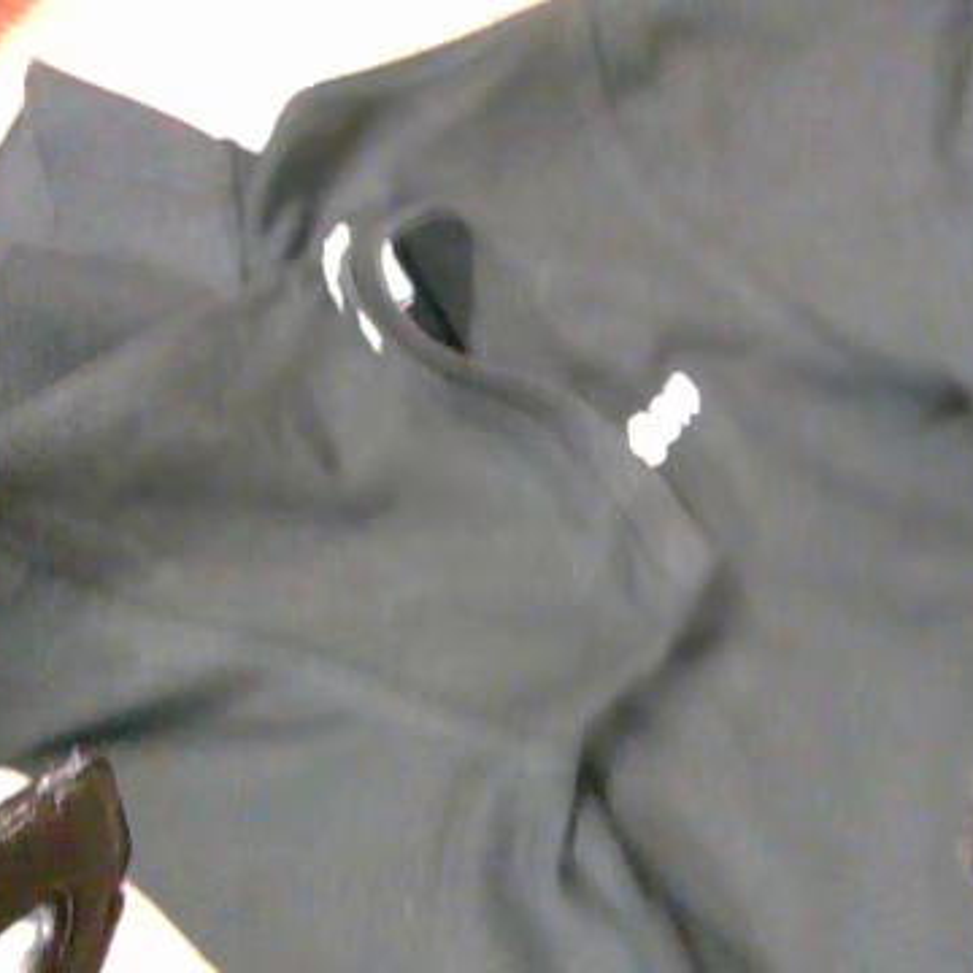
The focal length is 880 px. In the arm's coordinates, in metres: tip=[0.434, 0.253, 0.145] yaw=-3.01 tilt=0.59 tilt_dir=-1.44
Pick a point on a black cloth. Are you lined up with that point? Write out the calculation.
Black cloth: at (547, 704)
Spot straight below the gripper: (567, 696)
Error right in the picture ≈ -0.005 m
Error up in the picture ≈ -0.002 m
Picture right, in the arm's axes = (cos(yaw), sin(yaw)) = (cos(-3.01), sin(-3.01)) = (-0.991, -0.131)
Picture up, in the arm's axes = (-sin(yaw), cos(yaw)) = (0.131, -0.991)
Move = error right · picture right + error up · picture up = -0.005 · (-0.991, -0.131) + (-0.002) · (0.131, -0.991) = (0.005, 0.003) m
Goal = tip + move = (0.434, 0.253) + (0.005, 0.003) = (0.439, 0.256) m
Length of the move = √(0.005² + 0.003²) = 0.006 m
Lined up (within 0.02 m)? 0.006 < 0.02, so yes
